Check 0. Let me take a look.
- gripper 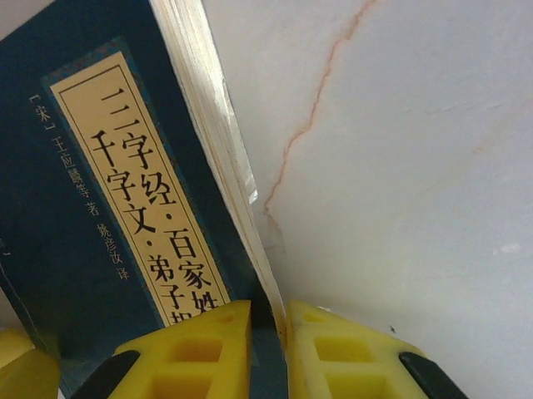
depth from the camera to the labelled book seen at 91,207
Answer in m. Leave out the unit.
0.099
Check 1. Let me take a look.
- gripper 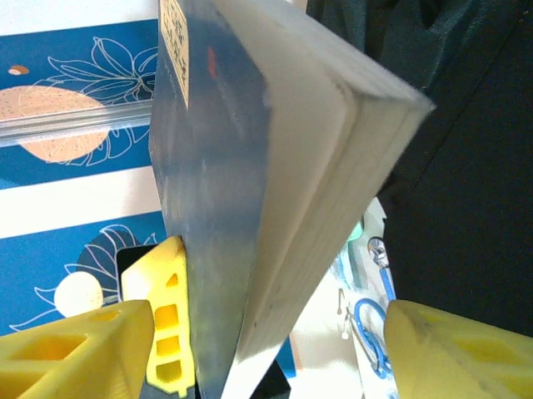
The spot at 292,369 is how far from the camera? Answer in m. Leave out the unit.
0.707
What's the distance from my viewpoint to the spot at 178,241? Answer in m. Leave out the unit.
0.139
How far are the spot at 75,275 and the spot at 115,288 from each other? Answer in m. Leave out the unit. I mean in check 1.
0.091
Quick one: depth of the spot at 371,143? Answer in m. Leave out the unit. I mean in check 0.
0.076
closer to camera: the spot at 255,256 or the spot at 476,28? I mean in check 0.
spot at 476,28
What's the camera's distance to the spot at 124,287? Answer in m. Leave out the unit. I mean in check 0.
0.108
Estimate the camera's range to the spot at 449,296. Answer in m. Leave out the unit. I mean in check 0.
0.082
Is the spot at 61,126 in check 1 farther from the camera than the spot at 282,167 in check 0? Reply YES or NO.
YES.
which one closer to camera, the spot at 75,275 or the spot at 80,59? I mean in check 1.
spot at 80,59
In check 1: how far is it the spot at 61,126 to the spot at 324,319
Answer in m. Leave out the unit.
0.729
